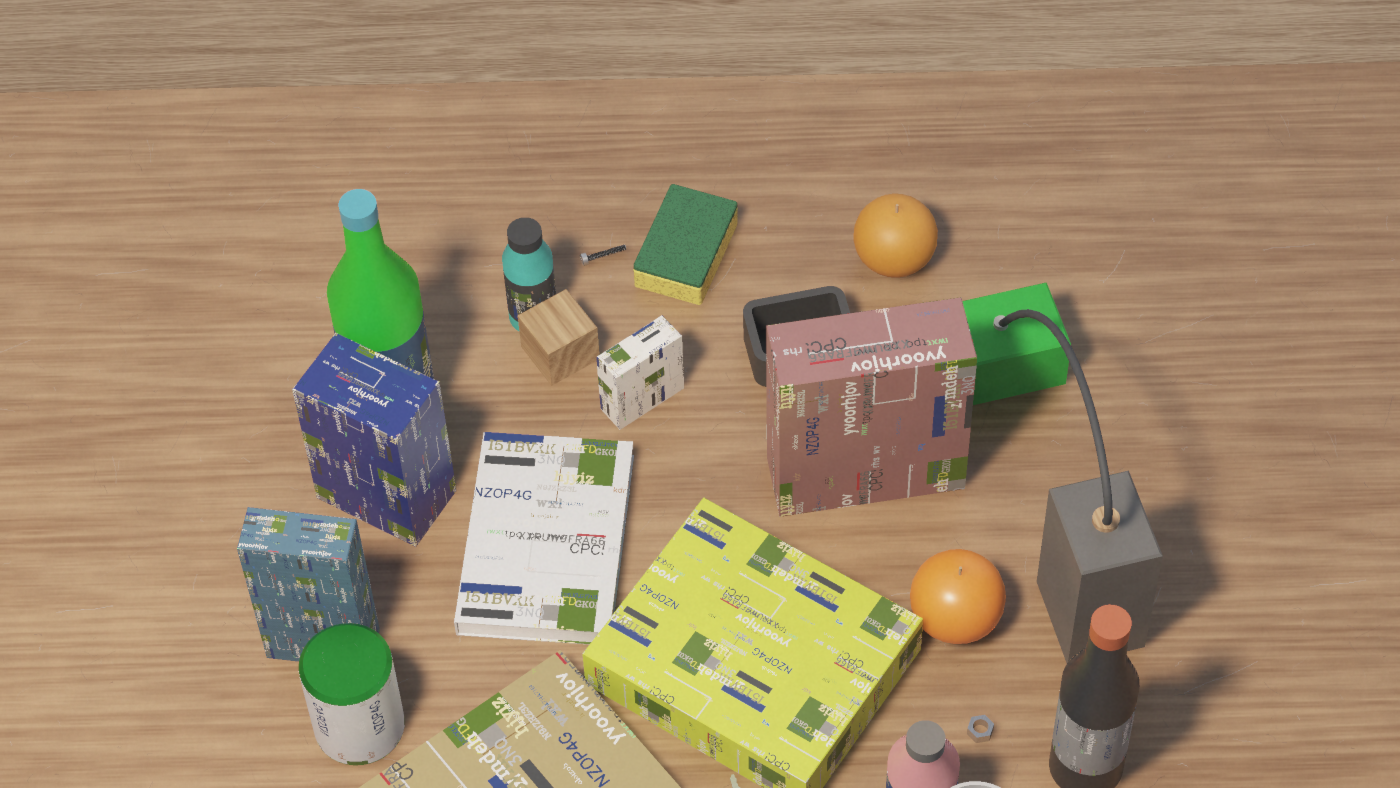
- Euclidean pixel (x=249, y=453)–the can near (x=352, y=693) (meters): 0.34
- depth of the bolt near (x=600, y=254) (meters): 2.83
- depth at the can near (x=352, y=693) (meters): 2.47
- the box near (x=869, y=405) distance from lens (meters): 2.56
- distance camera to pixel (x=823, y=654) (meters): 2.55
